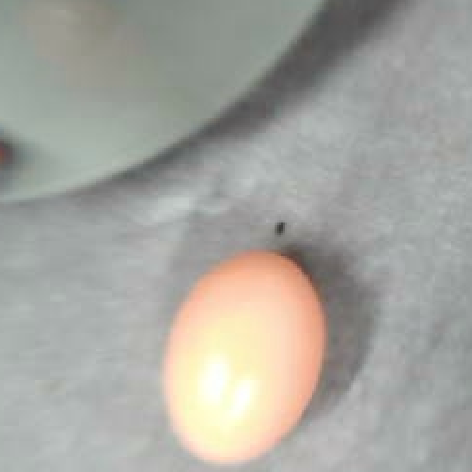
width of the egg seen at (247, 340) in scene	4 cm
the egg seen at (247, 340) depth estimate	23 cm
